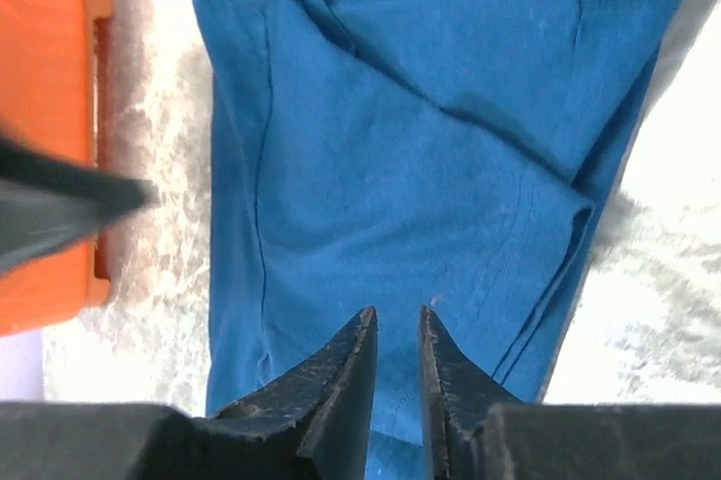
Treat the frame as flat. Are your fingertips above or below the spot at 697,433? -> Above.
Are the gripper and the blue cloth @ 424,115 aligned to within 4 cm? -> Yes.
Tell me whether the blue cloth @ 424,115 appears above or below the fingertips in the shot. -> Above.
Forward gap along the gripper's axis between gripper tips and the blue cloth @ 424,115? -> 0.079 m.
